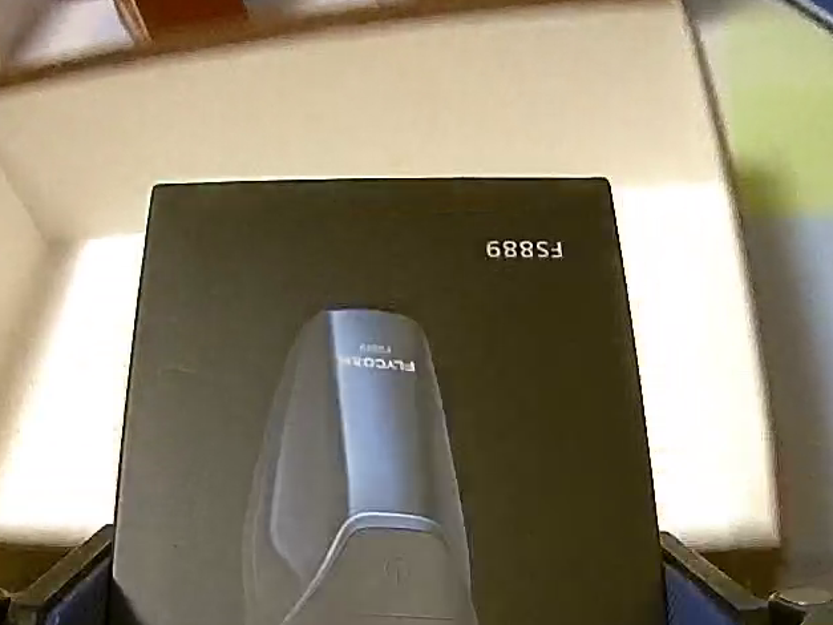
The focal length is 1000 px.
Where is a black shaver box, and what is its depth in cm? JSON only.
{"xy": [385, 597], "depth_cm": 11.3}
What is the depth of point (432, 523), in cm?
11.8
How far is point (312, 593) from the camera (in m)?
0.114
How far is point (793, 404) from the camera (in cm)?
35.7
